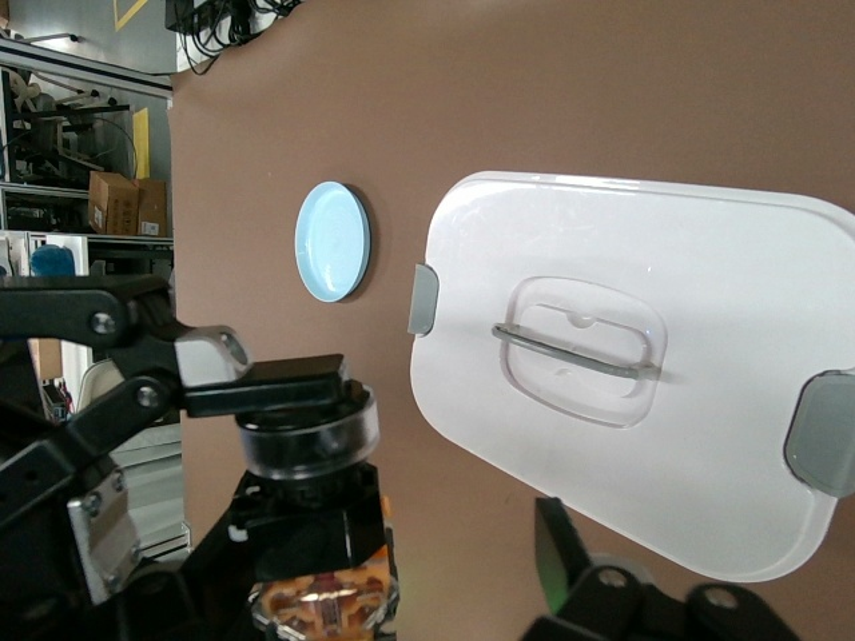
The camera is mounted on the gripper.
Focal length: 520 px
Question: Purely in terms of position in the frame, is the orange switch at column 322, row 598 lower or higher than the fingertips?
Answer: lower

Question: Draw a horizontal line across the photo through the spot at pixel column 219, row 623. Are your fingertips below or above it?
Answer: above

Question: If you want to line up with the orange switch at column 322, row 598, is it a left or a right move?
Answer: left

